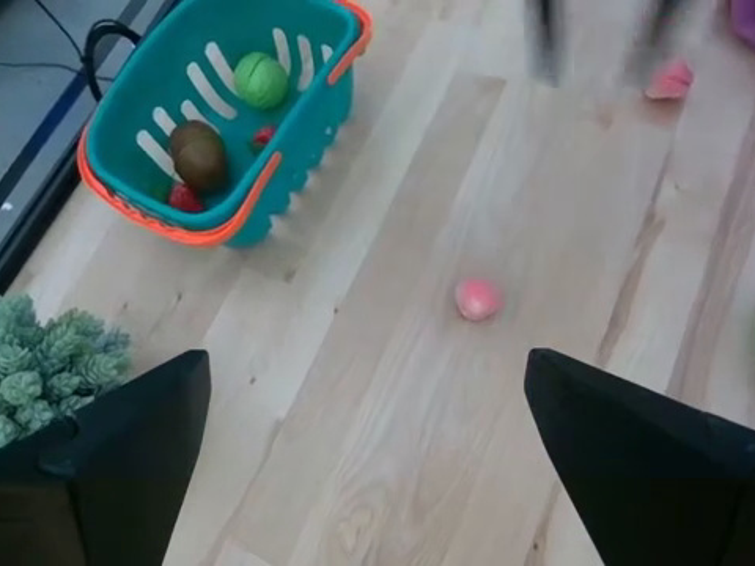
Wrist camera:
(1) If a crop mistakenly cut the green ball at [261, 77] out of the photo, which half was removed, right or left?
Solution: left
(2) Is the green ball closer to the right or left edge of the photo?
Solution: left
